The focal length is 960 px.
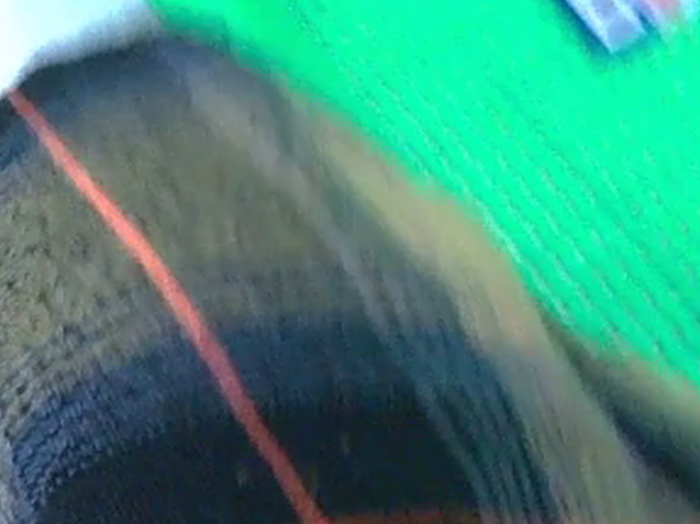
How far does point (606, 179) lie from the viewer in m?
0.30

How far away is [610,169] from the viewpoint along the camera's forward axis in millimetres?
302

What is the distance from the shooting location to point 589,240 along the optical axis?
0.29 m

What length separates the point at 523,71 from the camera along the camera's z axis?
0.32 meters

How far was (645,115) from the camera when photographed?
1.006 ft

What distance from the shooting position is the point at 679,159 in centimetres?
30.1

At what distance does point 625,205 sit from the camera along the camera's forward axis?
0.30 metres

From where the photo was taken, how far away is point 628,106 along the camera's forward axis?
1.011ft

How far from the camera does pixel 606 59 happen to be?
31.4cm
